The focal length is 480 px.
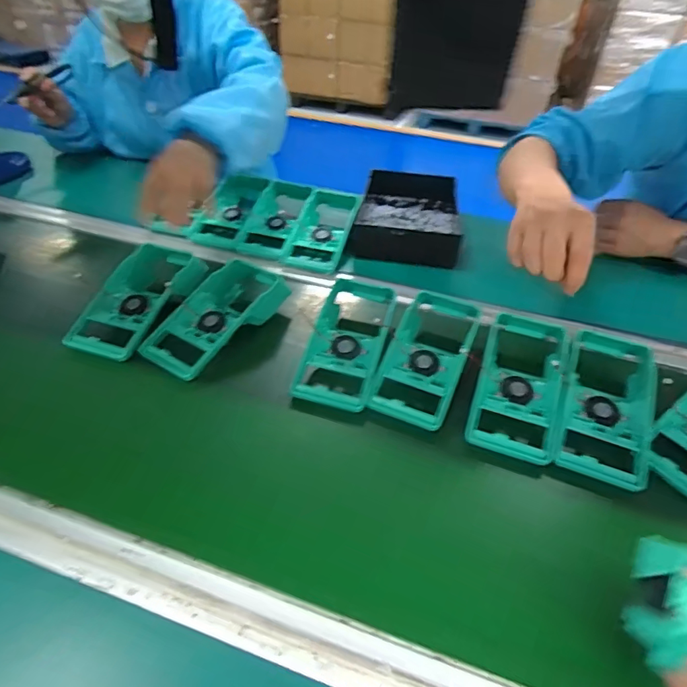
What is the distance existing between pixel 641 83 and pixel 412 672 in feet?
2.523

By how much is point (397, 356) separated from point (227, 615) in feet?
0.980

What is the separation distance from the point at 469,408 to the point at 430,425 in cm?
4.3

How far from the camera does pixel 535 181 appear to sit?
55.9 cm

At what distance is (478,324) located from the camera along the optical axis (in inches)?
21.29

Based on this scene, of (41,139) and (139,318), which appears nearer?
(139,318)

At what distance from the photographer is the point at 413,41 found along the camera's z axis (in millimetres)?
113

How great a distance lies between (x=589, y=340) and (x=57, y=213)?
103.5 centimetres

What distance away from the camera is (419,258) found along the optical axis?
738 millimetres

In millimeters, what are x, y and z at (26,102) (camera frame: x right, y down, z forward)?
(-529, -403, 802)

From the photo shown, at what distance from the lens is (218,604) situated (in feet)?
1.099

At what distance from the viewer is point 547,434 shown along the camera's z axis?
0.464 meters

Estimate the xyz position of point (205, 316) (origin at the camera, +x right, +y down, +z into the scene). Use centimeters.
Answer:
(-16.5, -3.3, 57.3)

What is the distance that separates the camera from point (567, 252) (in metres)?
0.486

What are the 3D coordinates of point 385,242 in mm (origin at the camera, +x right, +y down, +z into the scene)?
(63, -152, 720)

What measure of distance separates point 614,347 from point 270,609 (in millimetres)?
457

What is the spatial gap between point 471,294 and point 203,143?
0.440m

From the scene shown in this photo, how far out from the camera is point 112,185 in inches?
42.92

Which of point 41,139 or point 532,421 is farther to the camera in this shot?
point 41,139

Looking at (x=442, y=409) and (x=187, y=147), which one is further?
(x=187, y=147)

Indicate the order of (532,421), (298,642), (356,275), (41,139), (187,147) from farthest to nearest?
(41,139) > (356,275) > (187,147) > (532,421) > (298,642)

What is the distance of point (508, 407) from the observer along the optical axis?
0.486 meters

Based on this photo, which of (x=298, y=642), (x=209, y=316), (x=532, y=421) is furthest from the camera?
(x=209, y=316)
